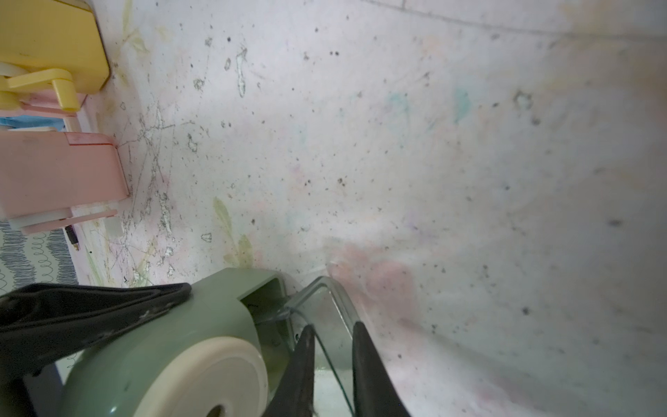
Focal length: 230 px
- What's the forward offset of the tray at pixel <324, 300> from the fingertips along the tool axis? I need it in inches. Round it.
= 1
